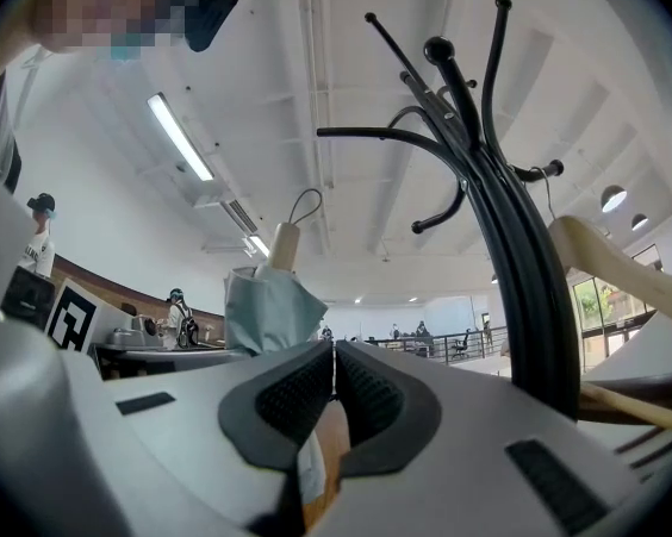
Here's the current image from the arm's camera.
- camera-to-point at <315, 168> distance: 2.3 meters
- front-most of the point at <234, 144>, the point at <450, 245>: the point at <234, 144>
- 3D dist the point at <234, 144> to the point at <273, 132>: 0.6 meters
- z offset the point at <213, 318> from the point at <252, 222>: 1.1 meters
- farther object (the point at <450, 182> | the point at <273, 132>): the point at <450, 182>
